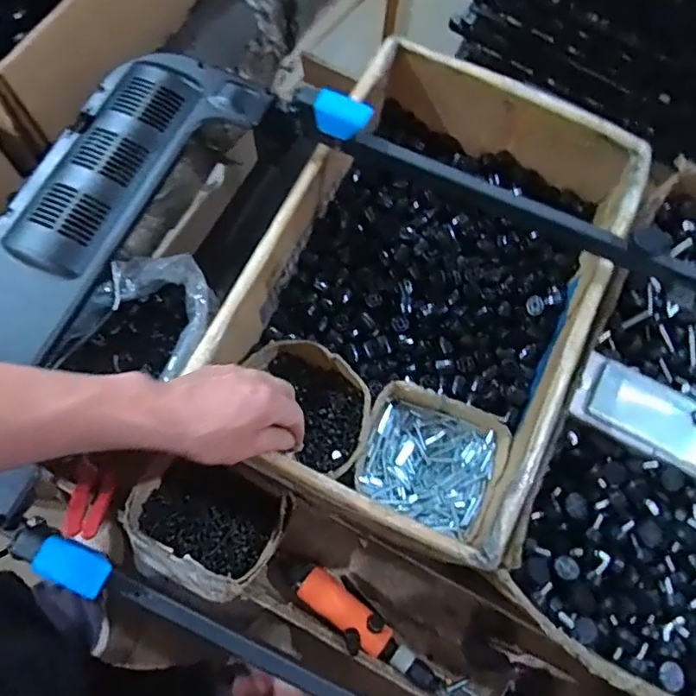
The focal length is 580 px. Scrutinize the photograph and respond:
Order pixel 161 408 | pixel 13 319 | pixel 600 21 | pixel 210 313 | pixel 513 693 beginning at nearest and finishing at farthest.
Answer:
pixel 161 408, pixel 13 319, pixel 210 313, pixel 513 693, pixel 600 21

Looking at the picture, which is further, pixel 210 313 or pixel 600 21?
pixel 600 21

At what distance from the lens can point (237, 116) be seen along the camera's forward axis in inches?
23.71

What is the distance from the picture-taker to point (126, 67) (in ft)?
2.039

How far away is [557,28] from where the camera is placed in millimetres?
1506

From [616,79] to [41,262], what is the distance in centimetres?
149.9

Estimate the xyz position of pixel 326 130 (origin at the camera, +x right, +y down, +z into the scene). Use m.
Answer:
(-0.022, -0.228, 0.609)

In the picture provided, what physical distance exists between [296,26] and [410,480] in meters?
0.592

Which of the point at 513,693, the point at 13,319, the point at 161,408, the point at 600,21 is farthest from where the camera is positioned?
the point at 600,21

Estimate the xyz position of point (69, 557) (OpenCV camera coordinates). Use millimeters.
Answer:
(-212, 160, 443)

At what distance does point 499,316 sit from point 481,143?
9.34 inches

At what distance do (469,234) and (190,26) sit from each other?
0.432 meters

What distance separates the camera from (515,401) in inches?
26.61

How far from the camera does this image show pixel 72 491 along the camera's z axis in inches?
27.98

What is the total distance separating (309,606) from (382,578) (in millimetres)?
100

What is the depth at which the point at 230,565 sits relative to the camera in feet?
2.176

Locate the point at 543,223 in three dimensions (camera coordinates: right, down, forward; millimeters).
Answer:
(203, -130, 604)

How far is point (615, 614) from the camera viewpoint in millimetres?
637

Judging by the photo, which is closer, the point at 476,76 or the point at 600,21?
the point at 476,76

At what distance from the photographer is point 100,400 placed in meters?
0.415

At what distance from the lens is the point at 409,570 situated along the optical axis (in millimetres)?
727

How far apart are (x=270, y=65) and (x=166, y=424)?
0.490 m

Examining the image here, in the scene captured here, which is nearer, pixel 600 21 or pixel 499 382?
pixel 499 382
